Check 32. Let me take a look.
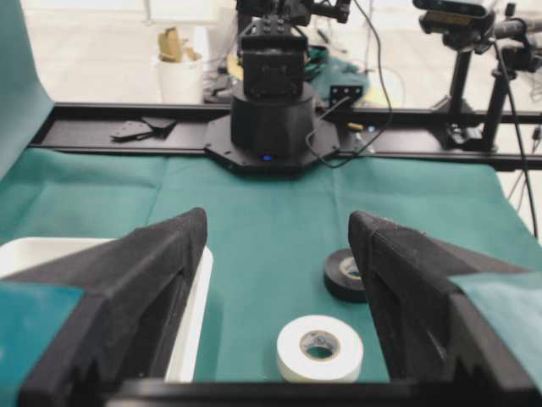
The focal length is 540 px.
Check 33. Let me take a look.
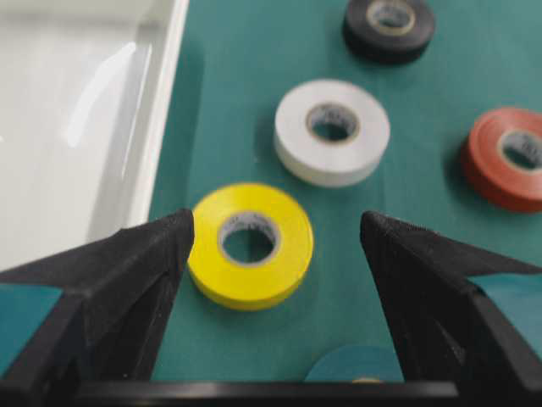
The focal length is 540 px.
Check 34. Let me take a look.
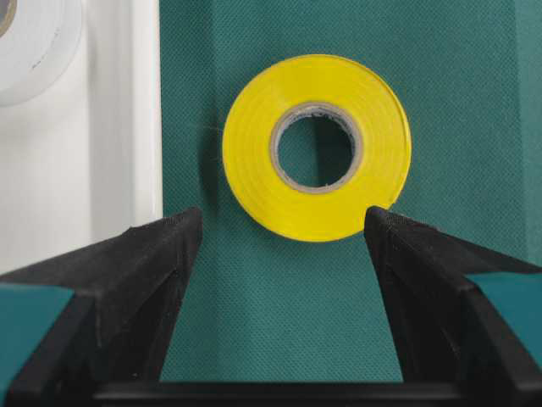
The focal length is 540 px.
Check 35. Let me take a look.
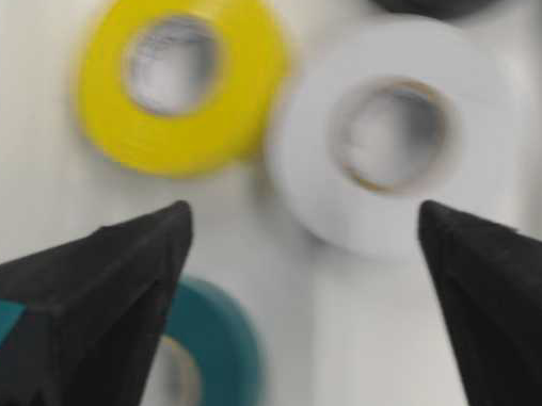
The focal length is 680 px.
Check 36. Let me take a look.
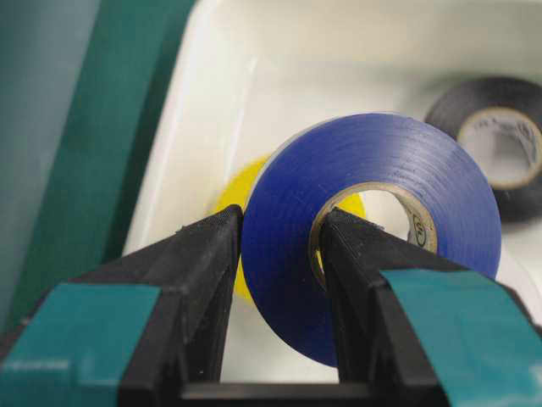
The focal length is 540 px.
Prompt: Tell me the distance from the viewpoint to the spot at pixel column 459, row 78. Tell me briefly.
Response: Maybe 266 mm.

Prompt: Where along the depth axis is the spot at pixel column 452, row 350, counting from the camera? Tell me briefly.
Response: It's roughly 72 mm from the lens.

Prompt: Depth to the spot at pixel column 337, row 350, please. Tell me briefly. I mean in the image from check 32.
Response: Depth: 88 mm.

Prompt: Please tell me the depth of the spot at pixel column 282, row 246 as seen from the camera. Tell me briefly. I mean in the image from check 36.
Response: Depth: 137 mm.

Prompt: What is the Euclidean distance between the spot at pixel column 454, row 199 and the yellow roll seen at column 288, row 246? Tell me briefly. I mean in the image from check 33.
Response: Roughly 124 mm.

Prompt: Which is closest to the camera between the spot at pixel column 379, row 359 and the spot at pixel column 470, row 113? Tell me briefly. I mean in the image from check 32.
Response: The spot at pixel column 379, row 359 is nearer.

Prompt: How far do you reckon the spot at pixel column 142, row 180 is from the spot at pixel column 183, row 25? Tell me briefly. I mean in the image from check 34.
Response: About 84 mm.

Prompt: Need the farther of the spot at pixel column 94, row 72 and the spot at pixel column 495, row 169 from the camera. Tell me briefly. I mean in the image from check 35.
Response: The more distant is the spot at pixel column 94, row 72.

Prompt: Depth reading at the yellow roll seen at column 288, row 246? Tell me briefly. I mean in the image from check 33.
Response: Roughly 307 mm from the viewpoint.

